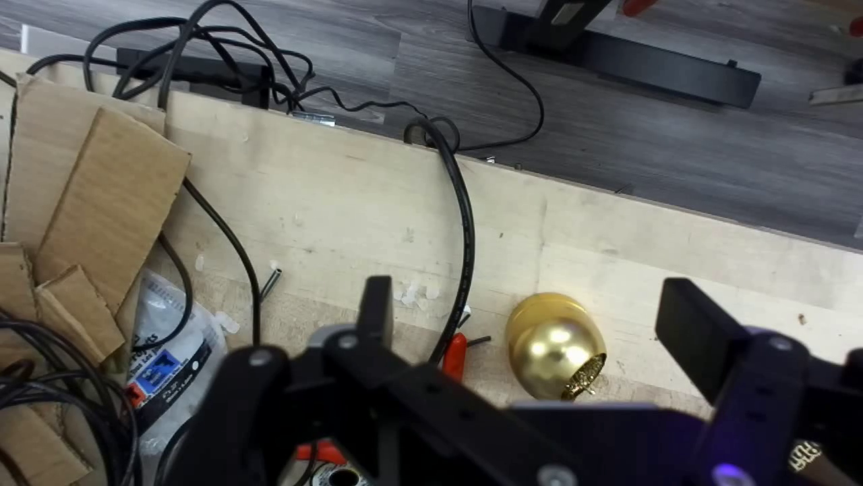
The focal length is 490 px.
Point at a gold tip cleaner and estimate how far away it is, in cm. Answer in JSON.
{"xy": [556, 348], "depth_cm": 31.9}
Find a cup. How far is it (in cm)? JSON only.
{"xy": [806, 456], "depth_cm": 35.4}
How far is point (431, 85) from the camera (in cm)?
123.0
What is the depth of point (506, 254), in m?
0.378
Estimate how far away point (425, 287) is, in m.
0.388
